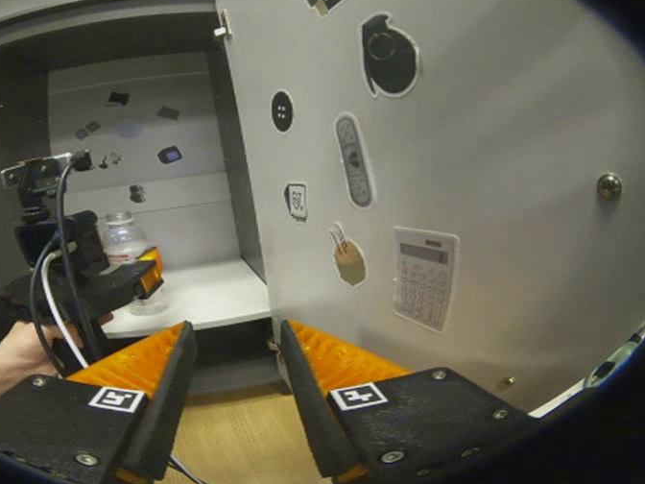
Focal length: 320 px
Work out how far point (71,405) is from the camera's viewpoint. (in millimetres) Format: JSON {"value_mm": 53}
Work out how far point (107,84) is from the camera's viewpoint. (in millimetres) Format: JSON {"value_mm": 459}
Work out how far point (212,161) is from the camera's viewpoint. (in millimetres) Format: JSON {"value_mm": 653}
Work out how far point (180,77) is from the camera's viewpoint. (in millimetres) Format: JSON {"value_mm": 549}
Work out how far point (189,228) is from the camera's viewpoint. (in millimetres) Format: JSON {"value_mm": 664}
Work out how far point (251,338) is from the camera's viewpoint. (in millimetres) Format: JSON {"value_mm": 668}
